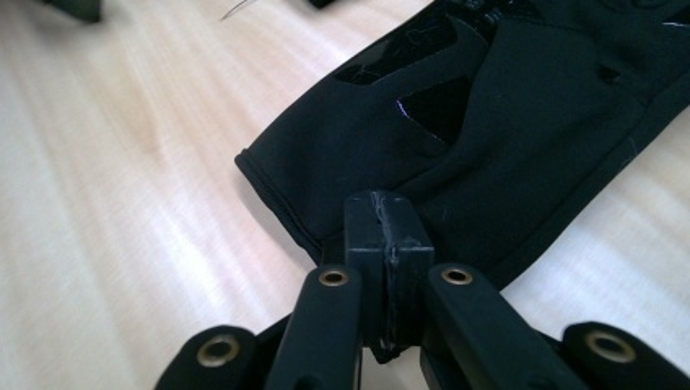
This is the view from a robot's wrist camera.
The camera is 11cm above the table.
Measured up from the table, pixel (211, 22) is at 0cm.
